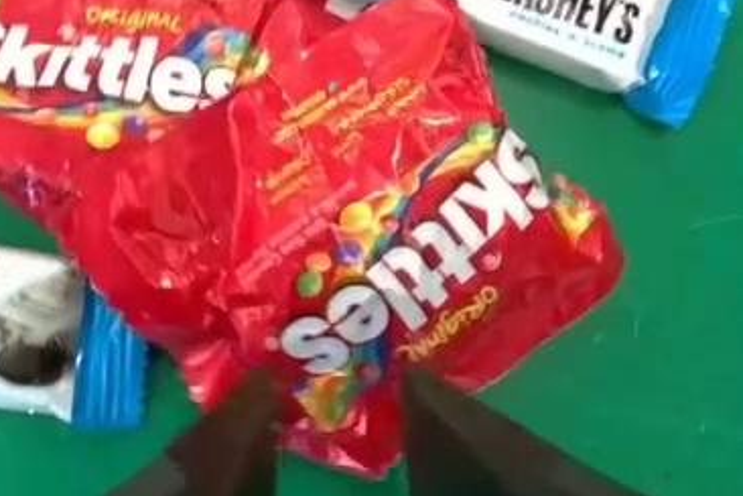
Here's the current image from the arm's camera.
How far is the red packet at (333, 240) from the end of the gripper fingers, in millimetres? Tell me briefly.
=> About 27 mm from the red packet at (333, 240).
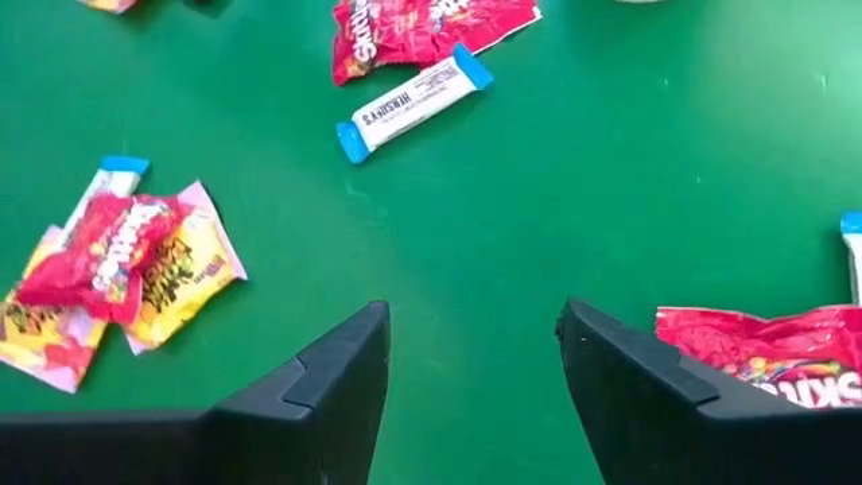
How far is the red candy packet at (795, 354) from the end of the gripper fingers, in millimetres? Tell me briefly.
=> About 153 mm from the red candy packet at (795, 354).
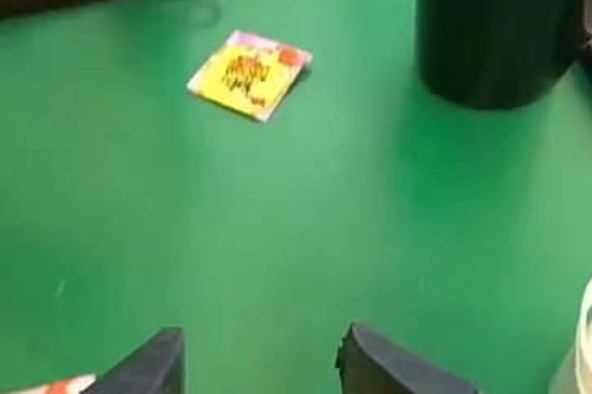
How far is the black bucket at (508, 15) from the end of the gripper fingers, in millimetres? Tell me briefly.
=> About 315 mm from the black bucket.
